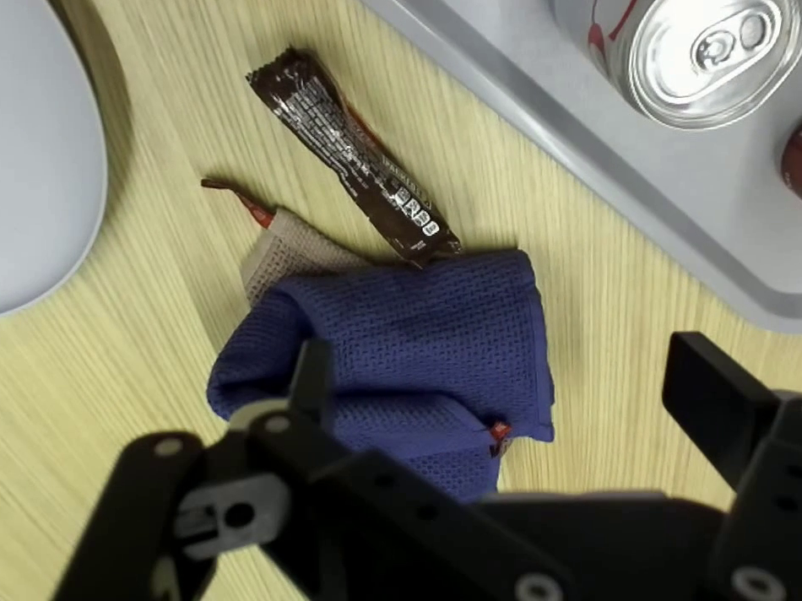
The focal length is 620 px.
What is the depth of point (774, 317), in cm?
37.1
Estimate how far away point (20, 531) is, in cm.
53.5
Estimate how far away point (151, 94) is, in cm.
30.9
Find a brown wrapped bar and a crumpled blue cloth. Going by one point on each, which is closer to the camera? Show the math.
Brown wrapped bar: pixel (362, 161), depth ≈ 29.6 cm
Crumpled blue cloth: pixel (420, 331), depth ≈ 33.7 cm
Comparison: 29.6 < 33.7
Closer: brown wrapped bar
